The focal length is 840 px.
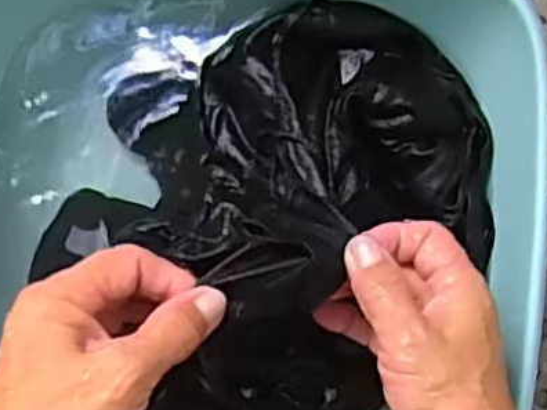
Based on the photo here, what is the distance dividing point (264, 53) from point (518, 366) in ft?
0.703

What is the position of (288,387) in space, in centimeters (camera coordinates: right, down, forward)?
(0.8, 10.0, 46.0)

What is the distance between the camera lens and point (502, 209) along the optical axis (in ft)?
1.501

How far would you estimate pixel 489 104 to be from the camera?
46.6 cm

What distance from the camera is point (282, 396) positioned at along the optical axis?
0.459 meters

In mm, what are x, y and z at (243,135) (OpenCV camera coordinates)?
(-15, -38, 465)

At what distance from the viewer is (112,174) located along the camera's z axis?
48.9cm

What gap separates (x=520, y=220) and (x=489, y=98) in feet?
0.250

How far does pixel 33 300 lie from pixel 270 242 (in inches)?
4.11

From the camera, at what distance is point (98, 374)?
33.6cm

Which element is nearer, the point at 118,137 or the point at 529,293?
the point at 529,293

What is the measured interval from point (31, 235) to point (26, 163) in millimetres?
41

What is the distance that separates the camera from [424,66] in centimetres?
47.0

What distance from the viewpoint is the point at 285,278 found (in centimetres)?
38.6

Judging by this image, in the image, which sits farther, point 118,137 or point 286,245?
point 118,137

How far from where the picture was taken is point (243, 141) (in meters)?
0.467

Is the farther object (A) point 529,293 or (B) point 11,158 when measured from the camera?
(B) point 11,158

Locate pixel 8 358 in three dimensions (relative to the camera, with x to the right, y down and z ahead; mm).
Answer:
(-102, 60, 344)

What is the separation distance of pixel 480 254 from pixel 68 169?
0.777 feet

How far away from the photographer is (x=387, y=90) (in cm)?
44.5

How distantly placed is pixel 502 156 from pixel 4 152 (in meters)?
0.279
